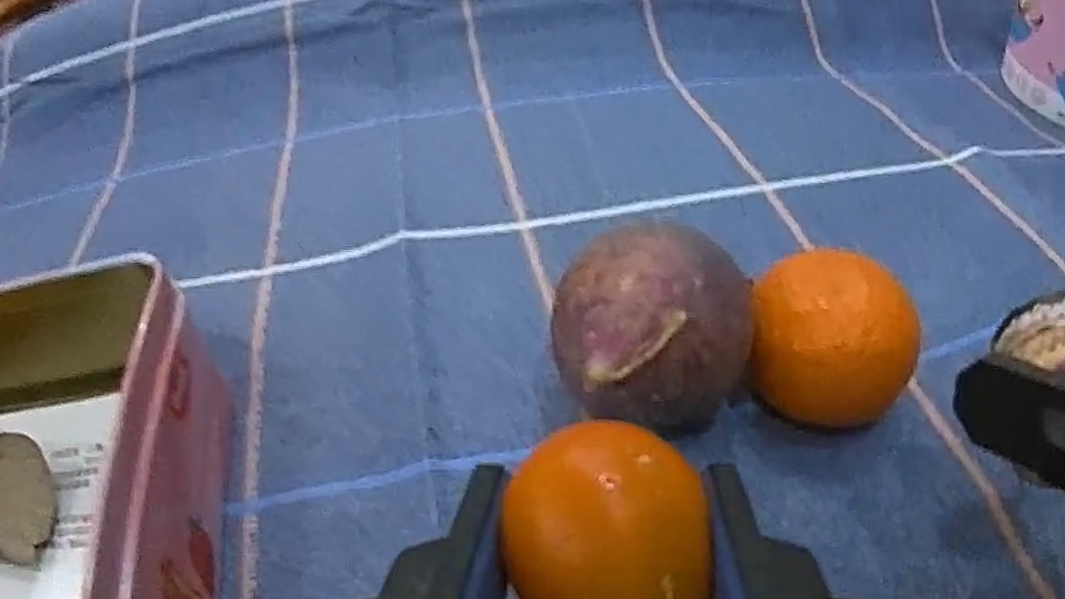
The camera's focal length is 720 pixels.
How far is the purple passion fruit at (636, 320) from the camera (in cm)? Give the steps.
Actual size ≈ 4.5 cm
Endpoints: (552, 302), (752, 345)
Size in pixels = √((752 − 552)² + (345 − 302)²) = 205 px
Depth = focal length × actual size / size in pixels = 720 × 4.5 / 205 = 15.8 cm
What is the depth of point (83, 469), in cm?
15.4
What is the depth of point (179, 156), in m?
0.28
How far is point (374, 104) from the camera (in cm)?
30.1
